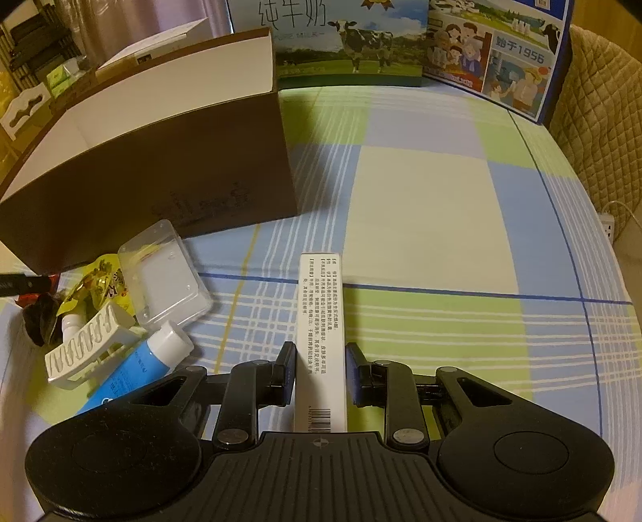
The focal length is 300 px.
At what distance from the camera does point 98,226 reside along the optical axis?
8.42 inches

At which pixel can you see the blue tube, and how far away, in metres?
(137, 370), 0.172 metres

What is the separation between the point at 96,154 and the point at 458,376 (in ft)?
0.808

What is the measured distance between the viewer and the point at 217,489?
41mm

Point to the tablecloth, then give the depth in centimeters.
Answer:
(421, 201), 25.6 centimeters

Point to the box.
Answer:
[161,177]

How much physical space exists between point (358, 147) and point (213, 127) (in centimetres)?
17.9

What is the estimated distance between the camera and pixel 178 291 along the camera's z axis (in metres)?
0.226

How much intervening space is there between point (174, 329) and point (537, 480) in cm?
20.2

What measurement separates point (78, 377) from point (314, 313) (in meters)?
0.204

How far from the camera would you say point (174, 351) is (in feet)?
0.584

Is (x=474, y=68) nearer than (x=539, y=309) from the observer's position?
No

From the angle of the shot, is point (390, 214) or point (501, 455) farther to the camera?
point (390, 214)

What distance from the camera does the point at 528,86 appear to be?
29.4 cm

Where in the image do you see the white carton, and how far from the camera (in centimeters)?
(321, 321), 14.0 centimeters

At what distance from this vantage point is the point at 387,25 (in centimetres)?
29.4

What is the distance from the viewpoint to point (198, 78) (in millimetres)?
319

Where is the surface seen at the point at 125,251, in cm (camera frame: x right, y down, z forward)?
(-16.2, -2.2, 21.1)

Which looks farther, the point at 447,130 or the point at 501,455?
the point at 447,130

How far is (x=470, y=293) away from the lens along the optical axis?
20.7 centimetres

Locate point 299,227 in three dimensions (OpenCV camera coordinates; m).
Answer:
(-0.019, -0.043, 0.250)
